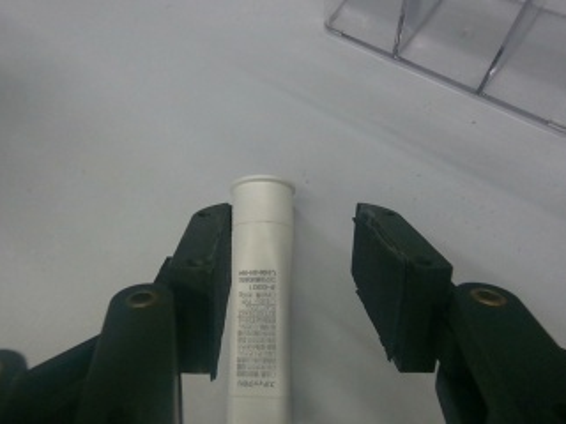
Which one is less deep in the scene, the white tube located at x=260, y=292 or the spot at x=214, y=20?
The white tube located at x=260, y=292.
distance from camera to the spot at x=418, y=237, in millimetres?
Approximately 82 millimetres.
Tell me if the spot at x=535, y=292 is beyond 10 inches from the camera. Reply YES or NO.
NO.
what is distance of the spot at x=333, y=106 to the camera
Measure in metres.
Approximately 0.184 metres.
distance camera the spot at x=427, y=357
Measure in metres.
Approximately 0.076 metres.
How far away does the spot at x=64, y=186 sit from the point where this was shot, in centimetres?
Approximately 18.7 centimetres.
